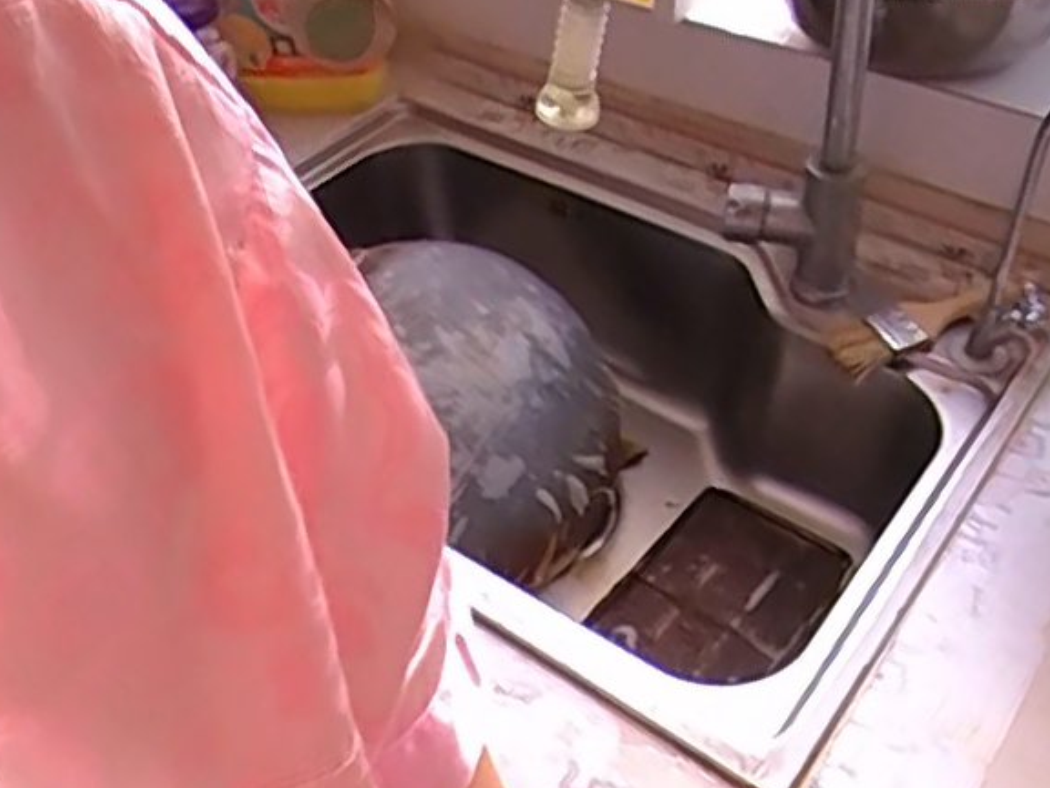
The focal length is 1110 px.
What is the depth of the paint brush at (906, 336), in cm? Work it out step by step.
Edges: (832, 358), (986, 282)
Real span parallel to the image plane ≈ 12.6 cm
Span in the image = √((986 - 832)² + (358 - 282)²) = 172 px
Distance = focal length · real span / span in the image = 1110 · 12.6 / 172 = 81.3 cm
